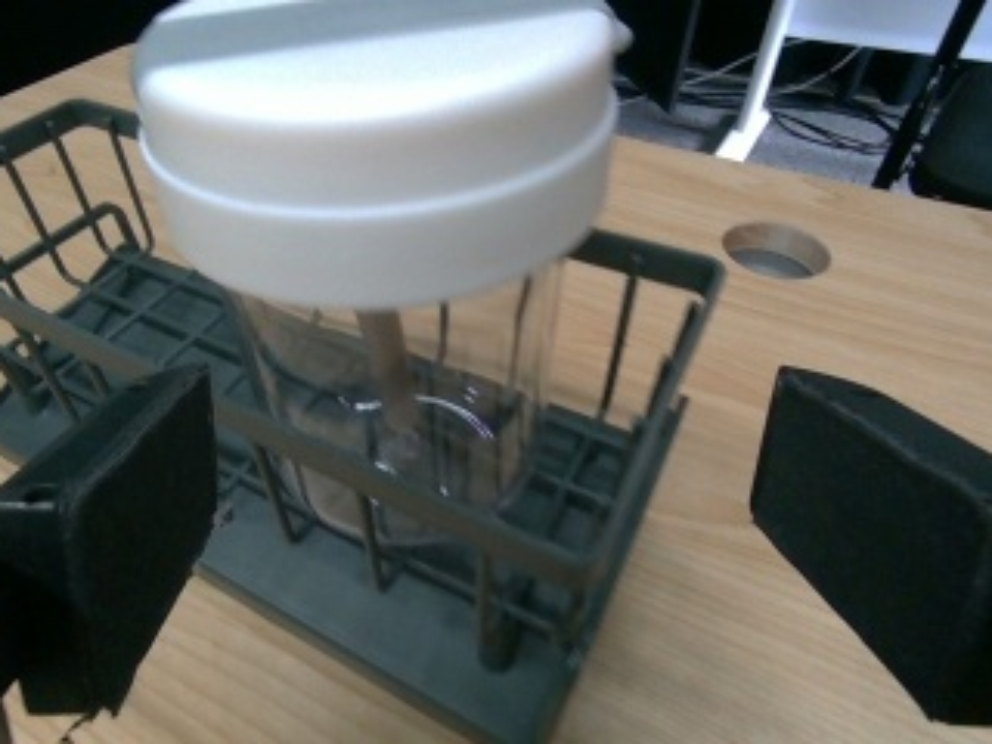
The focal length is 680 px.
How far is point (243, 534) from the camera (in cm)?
20.7
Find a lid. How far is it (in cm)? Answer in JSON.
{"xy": [376, 131], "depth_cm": 8.6}
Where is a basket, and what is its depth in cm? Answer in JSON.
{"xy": [10, 230], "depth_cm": 37.5}
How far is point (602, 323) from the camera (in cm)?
29.5
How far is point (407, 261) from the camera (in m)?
0.095
